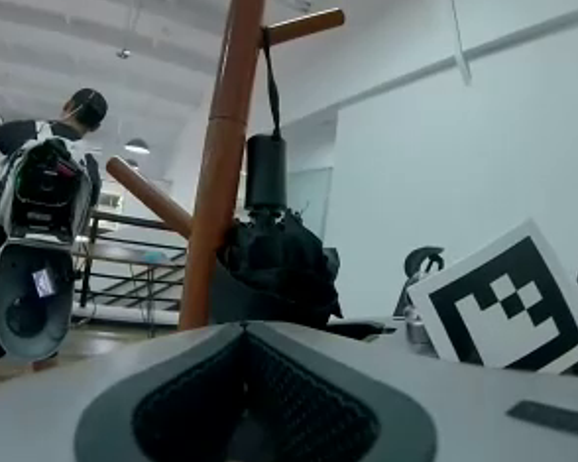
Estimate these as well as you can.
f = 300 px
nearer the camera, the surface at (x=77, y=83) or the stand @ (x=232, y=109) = the stand @ (x=232, y=109)
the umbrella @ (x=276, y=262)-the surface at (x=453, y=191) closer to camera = the umbrella @ (x=276, y=262)
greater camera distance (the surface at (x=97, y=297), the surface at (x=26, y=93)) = the surface at (x=26, y=93)
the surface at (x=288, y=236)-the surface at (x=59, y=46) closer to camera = the surface at (x=288, y=236)
